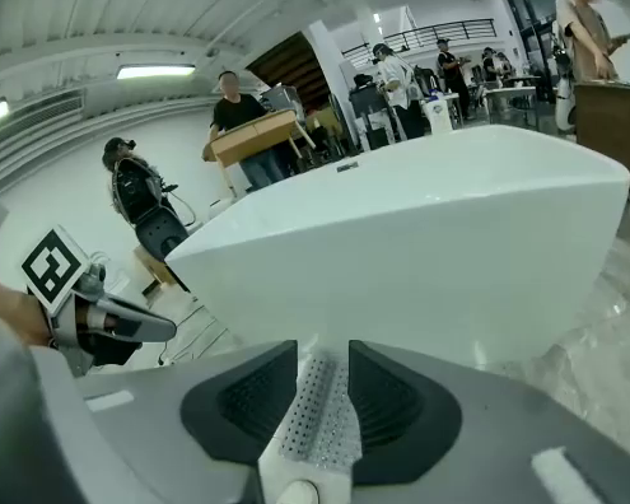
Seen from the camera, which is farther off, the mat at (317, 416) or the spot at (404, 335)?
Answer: the mat at (317, 416)
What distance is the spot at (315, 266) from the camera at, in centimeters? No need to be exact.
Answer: 39cm
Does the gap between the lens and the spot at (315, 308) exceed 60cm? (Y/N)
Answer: N
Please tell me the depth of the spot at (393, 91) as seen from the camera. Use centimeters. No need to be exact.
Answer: 157cm
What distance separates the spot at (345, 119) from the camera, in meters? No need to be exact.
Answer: 2.65m
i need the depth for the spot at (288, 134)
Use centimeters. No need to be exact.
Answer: 180cm
